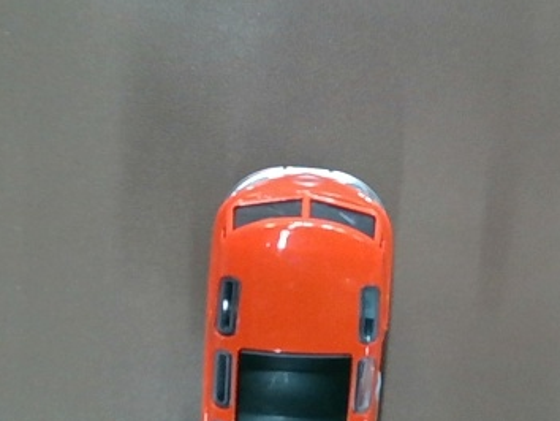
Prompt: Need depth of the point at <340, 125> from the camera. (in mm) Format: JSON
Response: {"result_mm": 185}

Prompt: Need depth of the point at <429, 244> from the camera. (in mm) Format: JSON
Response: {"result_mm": 187}

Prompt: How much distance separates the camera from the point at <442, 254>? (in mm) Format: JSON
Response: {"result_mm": 187}

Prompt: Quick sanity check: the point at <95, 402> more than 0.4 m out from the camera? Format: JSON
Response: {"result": false}

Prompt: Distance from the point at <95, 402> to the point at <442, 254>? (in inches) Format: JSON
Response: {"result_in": 4.6}

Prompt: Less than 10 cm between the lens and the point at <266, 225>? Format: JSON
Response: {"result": false}

